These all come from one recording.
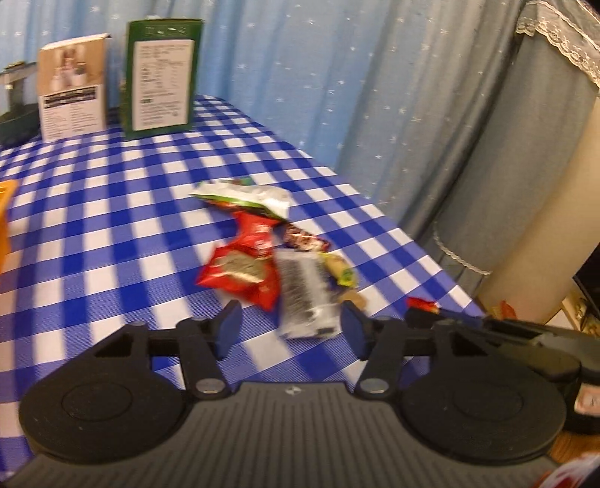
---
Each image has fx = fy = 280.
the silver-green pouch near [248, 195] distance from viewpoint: 0.307 m
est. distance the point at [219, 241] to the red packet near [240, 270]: 0.070 m
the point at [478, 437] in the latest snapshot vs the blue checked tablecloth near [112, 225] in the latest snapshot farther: the blue checked tablecloth near [112, 225] in the latest snapshot
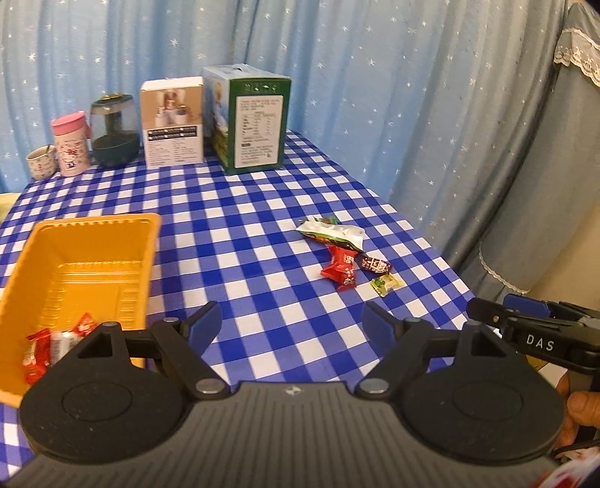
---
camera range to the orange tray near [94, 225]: 0.319 m
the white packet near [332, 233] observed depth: 0.439 m
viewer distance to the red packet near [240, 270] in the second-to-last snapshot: 0.216 m
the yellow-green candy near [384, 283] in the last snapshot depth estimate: 0.382 m
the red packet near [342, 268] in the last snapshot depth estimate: 0.372 m
